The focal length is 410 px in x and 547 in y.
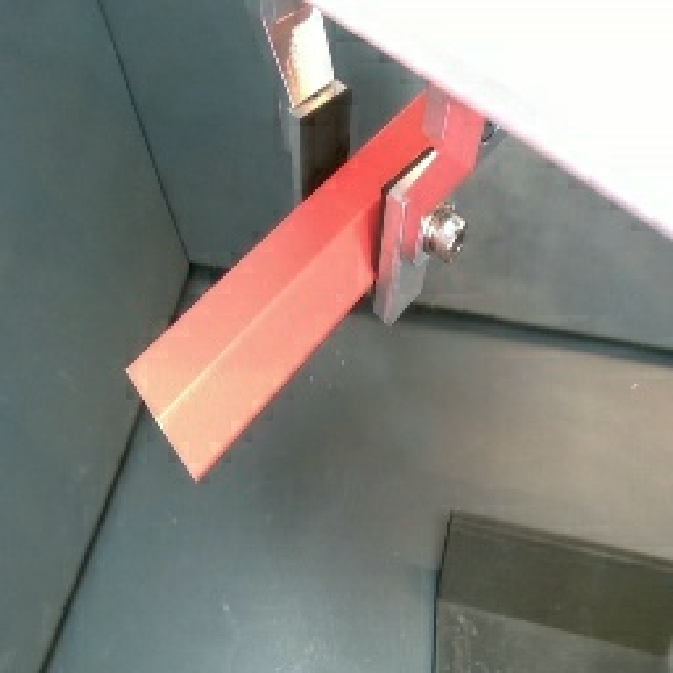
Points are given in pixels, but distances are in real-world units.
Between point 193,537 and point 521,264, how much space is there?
0.258 metres

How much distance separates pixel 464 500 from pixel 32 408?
0.848ft

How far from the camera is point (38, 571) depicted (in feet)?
0.731

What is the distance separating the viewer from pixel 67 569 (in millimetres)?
233

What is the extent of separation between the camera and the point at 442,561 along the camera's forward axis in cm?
22.4

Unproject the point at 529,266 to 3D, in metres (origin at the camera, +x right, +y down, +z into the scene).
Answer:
(0.142, -0.038, 0.289)

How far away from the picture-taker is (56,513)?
0.233 metres

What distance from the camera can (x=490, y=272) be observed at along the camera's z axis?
0.293 metres

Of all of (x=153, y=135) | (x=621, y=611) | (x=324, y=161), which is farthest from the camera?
(x=153, y=135)

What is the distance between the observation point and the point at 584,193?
276mm

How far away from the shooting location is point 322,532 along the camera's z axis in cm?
25.0

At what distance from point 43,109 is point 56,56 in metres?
0.033

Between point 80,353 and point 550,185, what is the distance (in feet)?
1.049

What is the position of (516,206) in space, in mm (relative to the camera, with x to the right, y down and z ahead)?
(130, -69, 284)

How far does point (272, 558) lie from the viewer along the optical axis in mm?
245

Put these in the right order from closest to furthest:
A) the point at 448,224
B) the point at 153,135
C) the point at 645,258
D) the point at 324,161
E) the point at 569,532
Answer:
the point at 448,224, the point at 324,161, the point at 569,532, the point at 645,258, the point at 153,135

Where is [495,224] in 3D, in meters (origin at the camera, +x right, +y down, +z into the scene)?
(0.117, -0.060, 0.288)

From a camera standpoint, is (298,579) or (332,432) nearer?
(298,579)

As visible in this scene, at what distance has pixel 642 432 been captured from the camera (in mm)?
270

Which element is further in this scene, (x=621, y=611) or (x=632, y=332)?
(x=632, y=332)

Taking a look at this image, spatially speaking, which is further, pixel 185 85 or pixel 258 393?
pixel 185 85

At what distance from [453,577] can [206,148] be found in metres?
0.273

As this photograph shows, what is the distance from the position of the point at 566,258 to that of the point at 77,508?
33.8 cm
